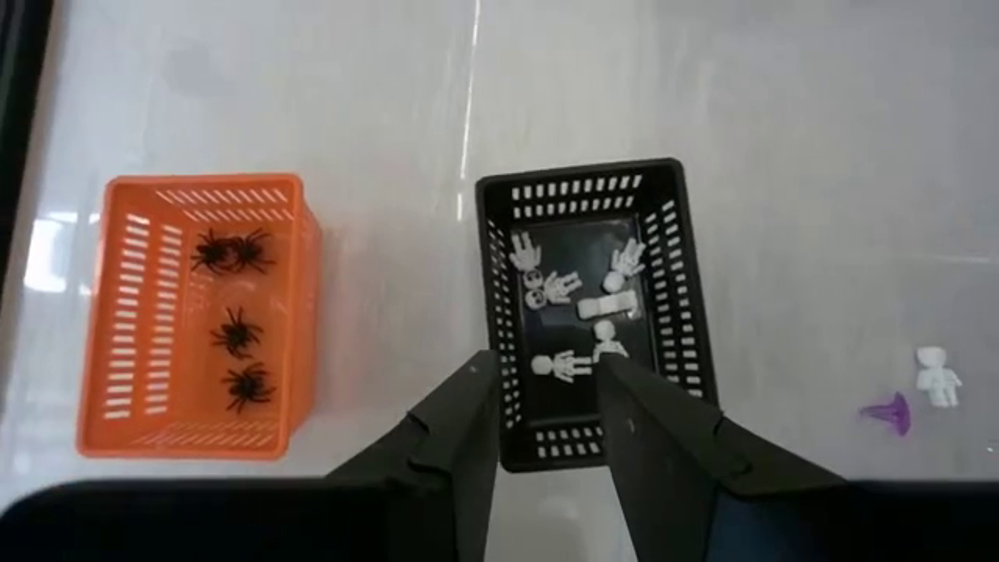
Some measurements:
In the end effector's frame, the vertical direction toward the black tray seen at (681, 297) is down.
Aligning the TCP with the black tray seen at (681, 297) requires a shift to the right.
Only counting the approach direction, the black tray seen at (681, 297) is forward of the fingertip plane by 6.2 inches.
